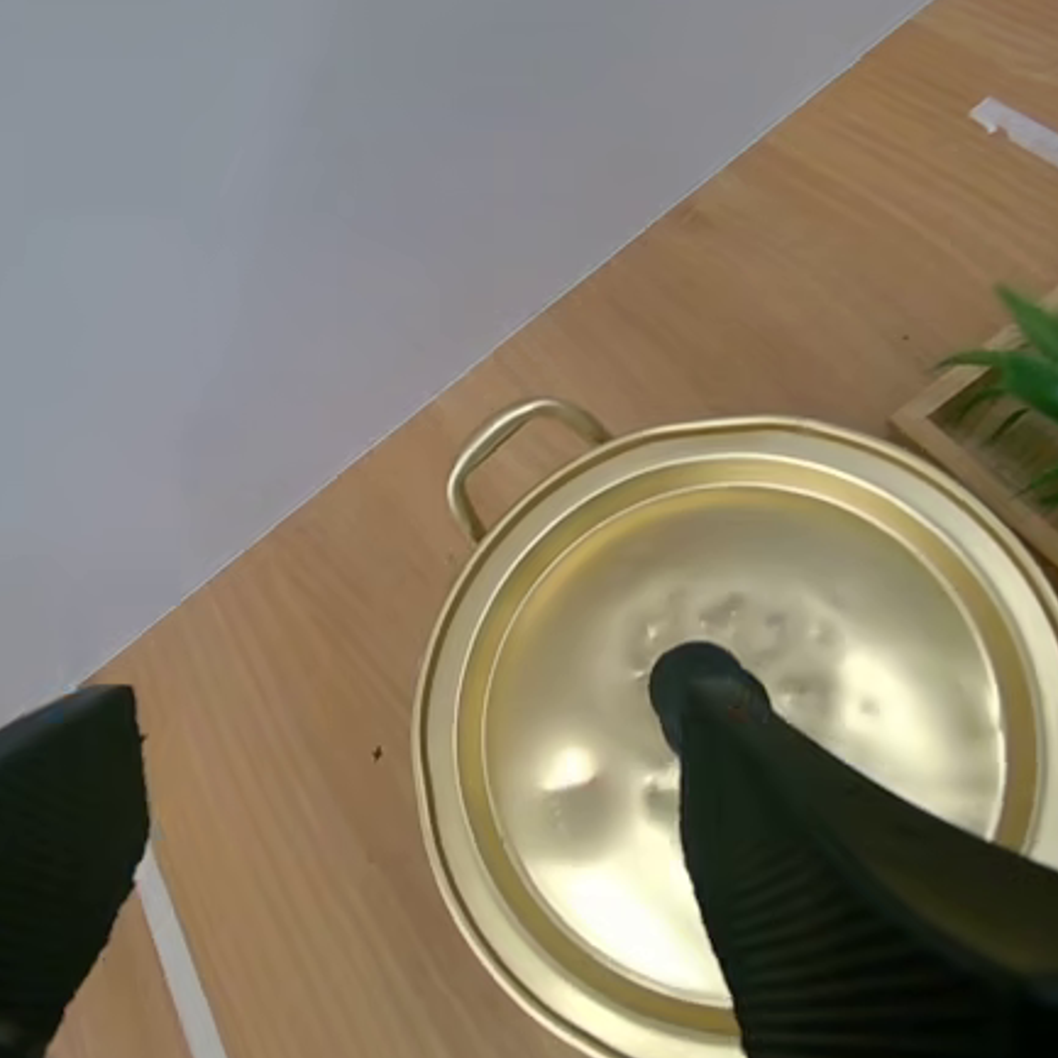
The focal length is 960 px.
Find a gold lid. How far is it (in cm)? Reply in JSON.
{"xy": [858, 636], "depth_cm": 23.9}
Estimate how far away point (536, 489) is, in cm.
28.4
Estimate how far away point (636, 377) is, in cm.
38.4
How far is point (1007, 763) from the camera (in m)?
0.22
